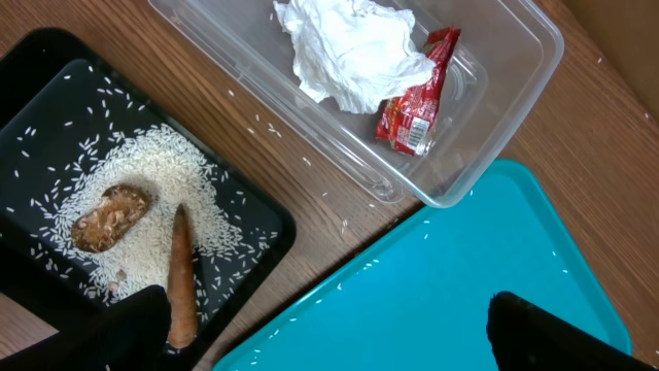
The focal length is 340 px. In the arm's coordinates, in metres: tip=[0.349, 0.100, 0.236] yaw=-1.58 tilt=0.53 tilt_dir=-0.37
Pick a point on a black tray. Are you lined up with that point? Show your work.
Black tray: pixel (51, 56)
Spot straight below the gripper: (280, 229)
Gap right in the picture ≈ -0.199 m
Gap up in the picture ≈ 0.152 m
Picture right, in the arm's axes = (cos(yaw), sin(yaw)) = (cos(-1.58), sin(-1.58)) = (-0.009, -1.000)
Picture up, in the arm's axes = (-sin(yaw), cos(yaw)) = (1.000, -0.009)
Move = gap right × picture right + gap up × picture up = -0.199 × (-0.009, -1.000) + 0.152 × (1.000, -0.009) = (0.154, 0.198) m
Goal = tip + move = (0.349, 0.100) + (0.154, 0.198) = (0.503, 0.298) m
Length of the move = √(0.154² + 0.198²) = 0.251 m
Lined up (within 0.02 m)? 0.251 ≥ 0.02, so no
